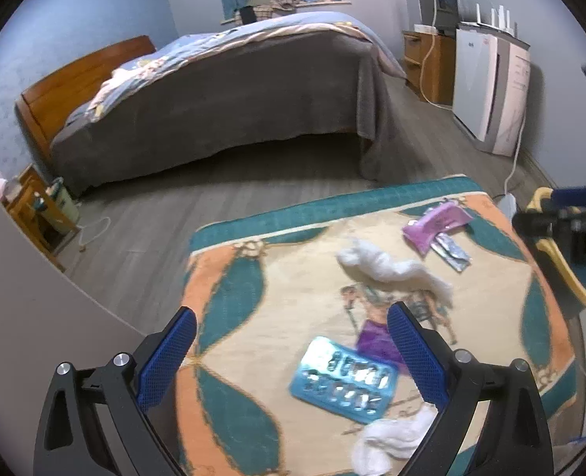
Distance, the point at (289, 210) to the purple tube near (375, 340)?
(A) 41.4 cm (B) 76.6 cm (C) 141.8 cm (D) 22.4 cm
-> D
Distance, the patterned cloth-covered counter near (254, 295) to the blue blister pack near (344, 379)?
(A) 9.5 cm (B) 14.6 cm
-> B
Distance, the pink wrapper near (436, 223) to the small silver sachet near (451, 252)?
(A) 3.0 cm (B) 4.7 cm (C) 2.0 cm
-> B
